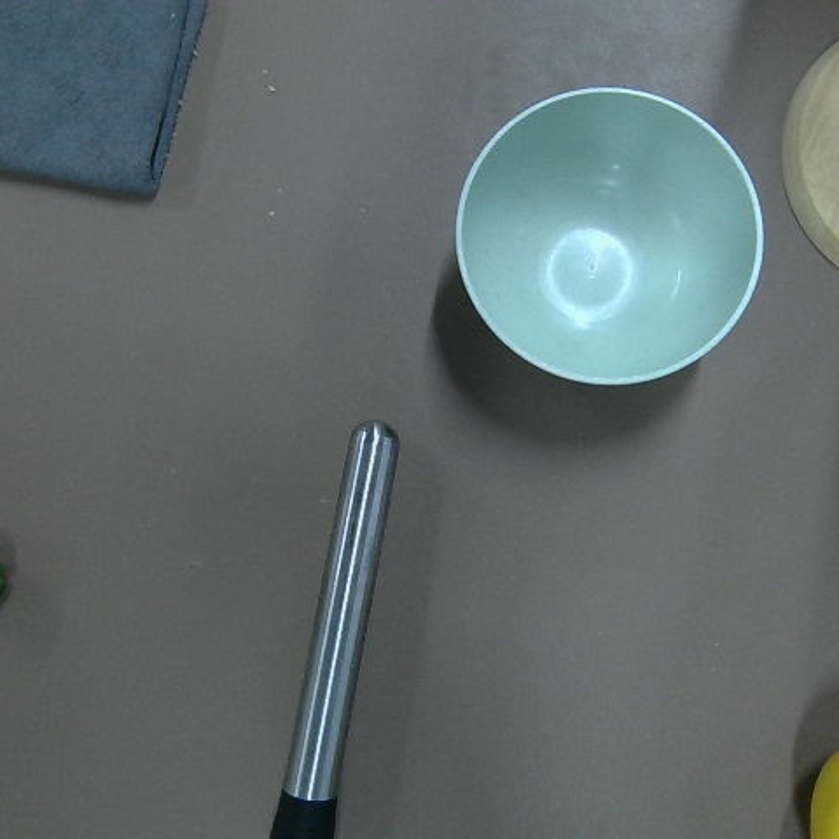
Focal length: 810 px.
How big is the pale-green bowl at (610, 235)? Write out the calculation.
True span ≈ 13.3 cm
Opposite edges: (457, 235), (762, 235)
Span in pixels = 762 - 457 = 305 px
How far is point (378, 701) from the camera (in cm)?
38.5
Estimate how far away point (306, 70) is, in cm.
42.3
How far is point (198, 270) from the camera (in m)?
0.411
